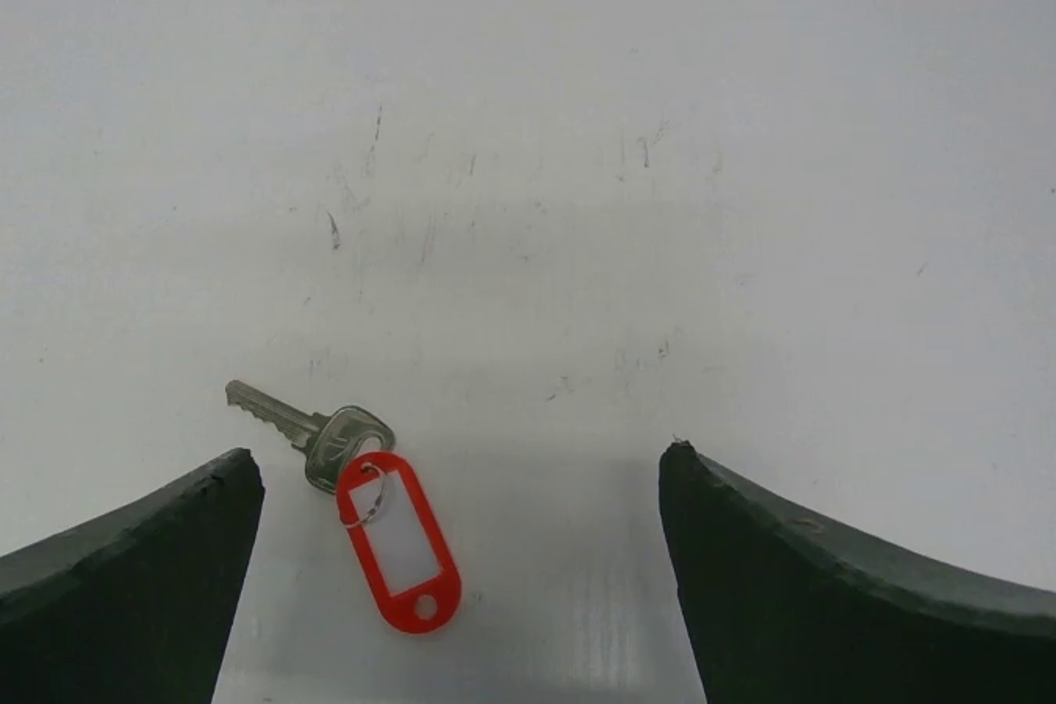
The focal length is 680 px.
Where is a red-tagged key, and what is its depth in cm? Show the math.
Position in the image: (405, 559)
Edges: (362, 455), (434, 630)
Size in pixels = √((434 − 362)² + (630 − 455)²) = 189 px
Real size ≈ 4.8 cm
Distance = focal length × real size / size in pixels = 680 × 4.8 / 189 = 17.3 cm
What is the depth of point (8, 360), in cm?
20.2
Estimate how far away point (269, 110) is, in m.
0.224
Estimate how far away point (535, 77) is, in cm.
21.6
